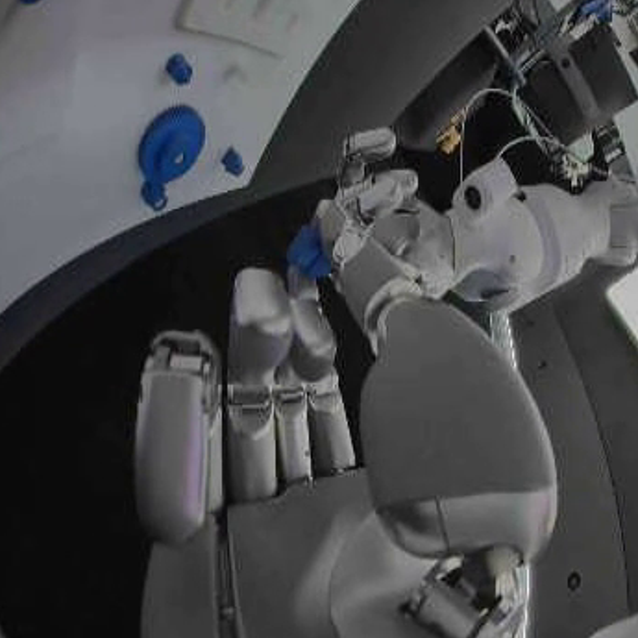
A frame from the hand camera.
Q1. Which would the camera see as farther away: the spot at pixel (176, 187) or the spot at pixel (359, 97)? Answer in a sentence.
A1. Between the spot at pixel (176, 187) and the spot at pixel (359, 97), the one lying at greater depth is the spot at pixel (359, 97).

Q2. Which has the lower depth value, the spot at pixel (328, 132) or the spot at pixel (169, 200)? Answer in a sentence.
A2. Between the spot at pixel (328, 132) and the spot at pixel (169, 200), the lens is nearest to the spot at pixel (169, 200).

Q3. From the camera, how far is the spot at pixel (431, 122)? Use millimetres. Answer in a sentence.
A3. The range from the camera to the spot at pixel (431, 122) is 1096 millimeters.

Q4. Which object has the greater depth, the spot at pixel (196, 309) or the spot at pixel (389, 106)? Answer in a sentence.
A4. Between the spot at pixel (389, 106) and the spot at pixel (196, 309), the one that lies farther from the camera is the spot at pixel (196, 309).

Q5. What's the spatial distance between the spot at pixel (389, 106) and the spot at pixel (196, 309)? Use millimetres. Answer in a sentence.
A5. The distance separating the spot at pixel (389, 106) and the spot at pixel (196, 309) is roughly 679 millimeters.

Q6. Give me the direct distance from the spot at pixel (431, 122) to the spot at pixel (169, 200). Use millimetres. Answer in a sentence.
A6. A string stretched from the spot at pixel (431, 122) to the spot at pixel (169, 200) would measure 1356 millimeters.

